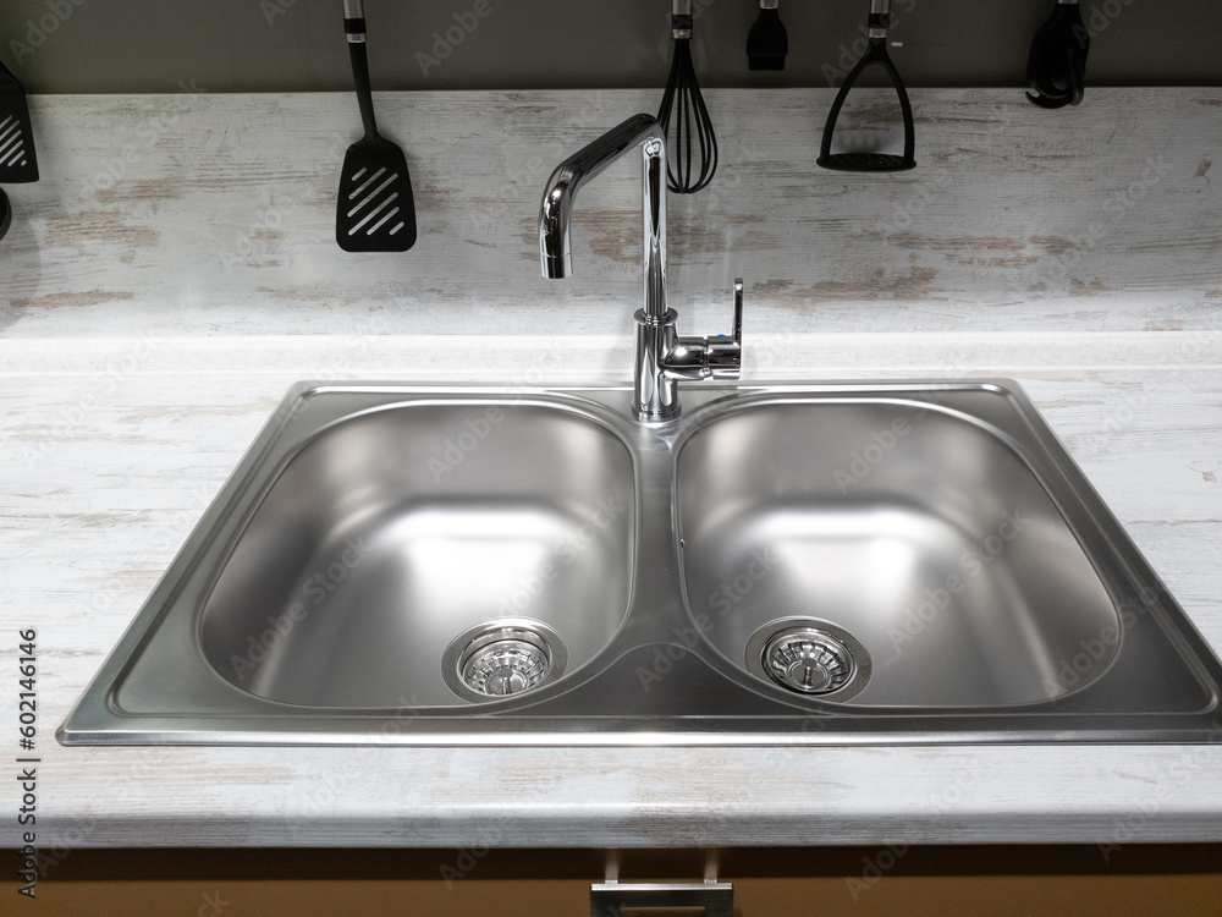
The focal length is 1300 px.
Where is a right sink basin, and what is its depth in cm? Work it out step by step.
Location: (886, 555)
Edge pixels: (677, 489), (1117, 636)
Apparent span = sqrt((1117 - 677)^2 + (636 - 489)^2) = 464 px
Real span ≈ 40.4 cm
Depth = focal length * real span / apparent span = 1300 * 40.4 / 464 = 113.2 cm
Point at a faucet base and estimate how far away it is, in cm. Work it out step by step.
Location: (654, 368)
Edge pixels: (654, 316), (654, 422)
Apparent span = 422 - 316 = 106 px
Real span ≈ 9.2 cm
Depth = focal length * real span / apparent span = 1300 * 9.2 / 106 = 112.8 cm
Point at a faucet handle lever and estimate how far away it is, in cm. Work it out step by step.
Location: (728, 345)
Edge pixels: (721, 378), (742, 279)
Apparent span = sqrt((742 - 721)^2 + (378 - 279)^2) = 101 px
Real span ≈ 8.5 cm
Depth = focal length * real span / apparent span = 1300 * 8.5 / 101 = 109.4 cm
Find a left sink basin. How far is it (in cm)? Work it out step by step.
Location: (427, 558)
Edge pixels: (199, 631), (632, 492)
Apparent span = sqrt((632 - 199)^2 + (631 - 492)^2) = 455 px
Real span ≈ 40.0 cm
Depth = focal length * real span / apparent span = 1300 * 40.0 / 455 = 114.3 cm
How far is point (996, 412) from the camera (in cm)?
113.7
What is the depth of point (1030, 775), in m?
0.812
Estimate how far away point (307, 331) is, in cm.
122.4
